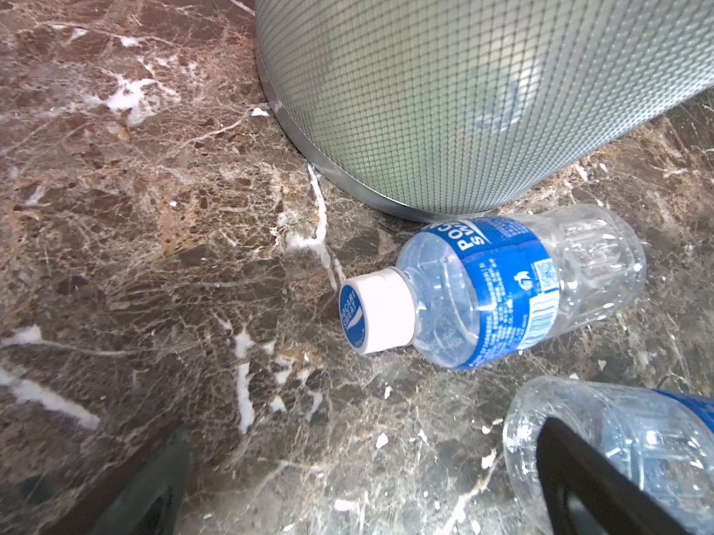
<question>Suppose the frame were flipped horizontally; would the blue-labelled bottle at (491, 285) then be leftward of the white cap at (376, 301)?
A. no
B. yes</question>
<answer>B</answer>
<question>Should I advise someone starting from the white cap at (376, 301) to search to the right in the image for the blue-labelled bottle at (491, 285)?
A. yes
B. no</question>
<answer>A</answer>
